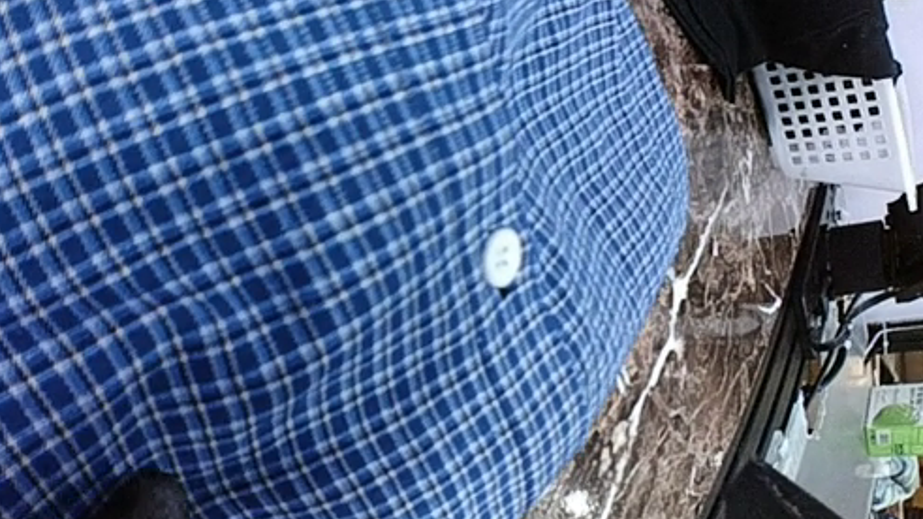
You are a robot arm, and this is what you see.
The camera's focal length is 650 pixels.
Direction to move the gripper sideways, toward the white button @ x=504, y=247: right.
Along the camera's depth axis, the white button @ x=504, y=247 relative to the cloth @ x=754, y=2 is closer.
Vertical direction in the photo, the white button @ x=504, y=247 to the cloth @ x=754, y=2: up.
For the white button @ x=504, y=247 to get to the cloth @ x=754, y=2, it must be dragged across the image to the right.
